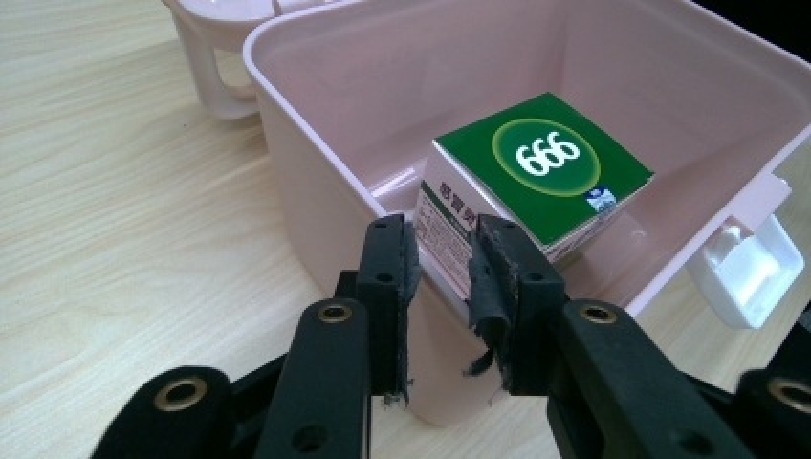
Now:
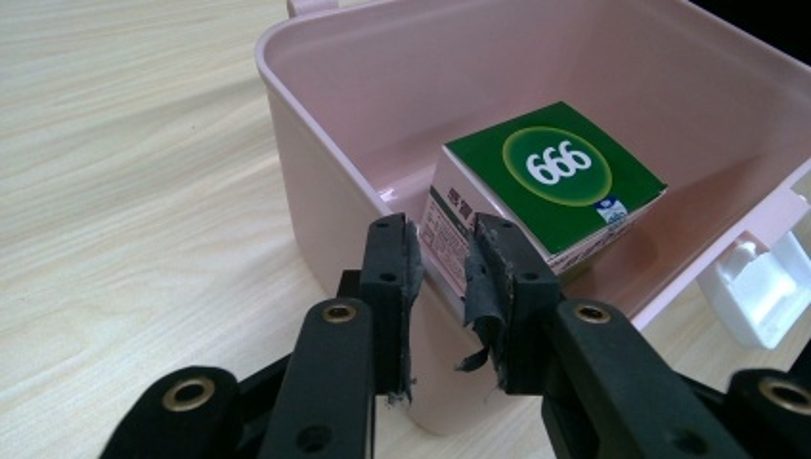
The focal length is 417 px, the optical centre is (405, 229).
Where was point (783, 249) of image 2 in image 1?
[766, 232]
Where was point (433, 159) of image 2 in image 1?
[423, 154]
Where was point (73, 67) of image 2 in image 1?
[59, 68]
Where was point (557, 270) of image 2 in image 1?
[551, 260]
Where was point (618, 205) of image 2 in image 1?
[607, 194]
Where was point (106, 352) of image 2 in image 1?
[104, 353]
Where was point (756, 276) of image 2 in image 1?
[741, 258]
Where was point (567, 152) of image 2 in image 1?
[555, 142]
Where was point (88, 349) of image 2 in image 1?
[87, 350]
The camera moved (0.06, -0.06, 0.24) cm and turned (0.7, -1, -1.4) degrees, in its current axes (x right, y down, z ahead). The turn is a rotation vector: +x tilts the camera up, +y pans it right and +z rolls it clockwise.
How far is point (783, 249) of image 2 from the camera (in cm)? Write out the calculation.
In image 1: (766, 232)
Lens distortion: small
With the camera's turn undone = (766, 232) rotated by (-0.7, 1, 1.4) degrees = (779, 246)
Disparity in x = 779 - 783 = -4 px, too small to triangulate
Depth by eye ~ 15.0 cm
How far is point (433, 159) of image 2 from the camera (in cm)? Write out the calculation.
In image 1: (423, 154)
Lens distortion: small
With the camera's turn undone = (423, 154) rotated by (-0.7, 1, 1.4) degrees = (432, 160)
Disparity in x = 432 - 433 = -1 px, too small to triangulate
Depth by eye ~ 29.0 cm
